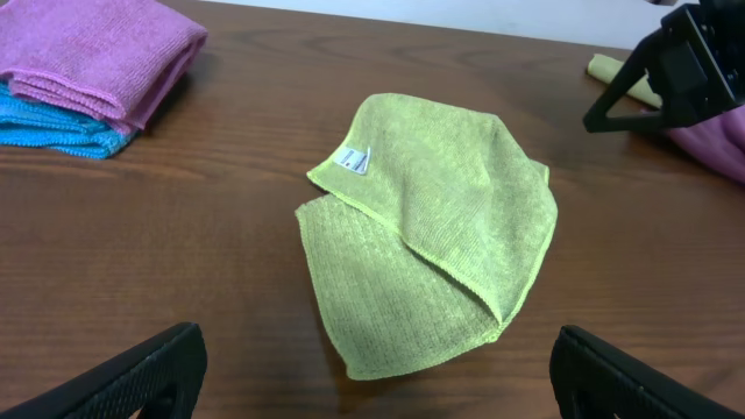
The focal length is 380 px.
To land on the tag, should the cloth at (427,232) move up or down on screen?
up
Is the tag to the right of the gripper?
no
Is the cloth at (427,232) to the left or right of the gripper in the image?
right
